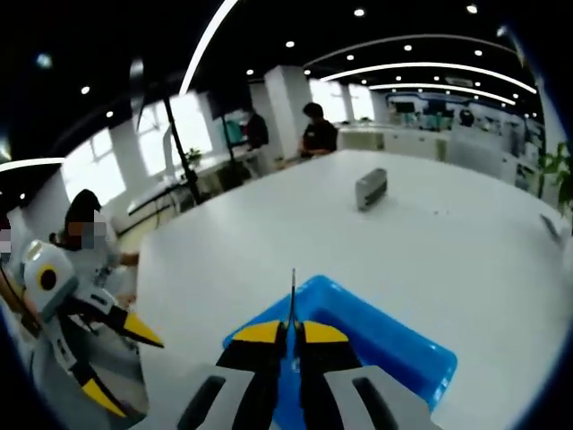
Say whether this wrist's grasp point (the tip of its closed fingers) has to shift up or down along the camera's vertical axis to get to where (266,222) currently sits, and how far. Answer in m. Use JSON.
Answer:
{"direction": "up", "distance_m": 0.075}

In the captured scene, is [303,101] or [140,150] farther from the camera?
[303,101]

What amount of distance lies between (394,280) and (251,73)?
462.5cm

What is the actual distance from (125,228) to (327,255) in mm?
4456

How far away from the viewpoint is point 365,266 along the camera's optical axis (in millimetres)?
260

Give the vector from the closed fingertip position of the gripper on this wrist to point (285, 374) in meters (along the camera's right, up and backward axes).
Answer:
(-0.008, -0.082, -0.023)

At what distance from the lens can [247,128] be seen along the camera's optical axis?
210.6cm

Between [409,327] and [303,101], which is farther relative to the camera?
[303,101]

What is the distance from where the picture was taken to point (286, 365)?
0.515 feet

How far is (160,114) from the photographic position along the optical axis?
8.677 feet

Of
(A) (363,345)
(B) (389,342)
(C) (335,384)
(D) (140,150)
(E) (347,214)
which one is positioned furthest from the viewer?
(D) (140,150)

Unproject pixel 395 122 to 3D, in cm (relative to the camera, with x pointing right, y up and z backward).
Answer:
(245.4, 245.3, -341.2)

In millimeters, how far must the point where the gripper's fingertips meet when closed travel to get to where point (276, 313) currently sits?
50

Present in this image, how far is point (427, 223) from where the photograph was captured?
0.308 metres

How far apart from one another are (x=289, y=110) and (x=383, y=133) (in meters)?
2.132

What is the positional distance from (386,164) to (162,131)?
3.980 metres

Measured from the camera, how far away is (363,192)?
36.9cm

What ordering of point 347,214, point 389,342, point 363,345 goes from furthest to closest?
1. point 347,214
2. point 363,345
3. point 389,342

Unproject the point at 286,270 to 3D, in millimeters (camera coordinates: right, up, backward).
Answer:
(-3, -65, -287)

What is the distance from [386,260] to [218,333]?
0.844ft

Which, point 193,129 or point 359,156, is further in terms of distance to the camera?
point 193,129

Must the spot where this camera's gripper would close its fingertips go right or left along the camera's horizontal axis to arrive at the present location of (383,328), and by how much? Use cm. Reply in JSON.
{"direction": "right", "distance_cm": 7.8}

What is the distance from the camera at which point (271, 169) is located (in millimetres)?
2412

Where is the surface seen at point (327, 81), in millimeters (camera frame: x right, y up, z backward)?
(1000, 3842, -3852)

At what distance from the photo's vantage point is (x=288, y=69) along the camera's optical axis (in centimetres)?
291.0

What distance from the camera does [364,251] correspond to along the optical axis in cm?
28.7

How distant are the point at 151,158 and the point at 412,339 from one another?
167.06 inches
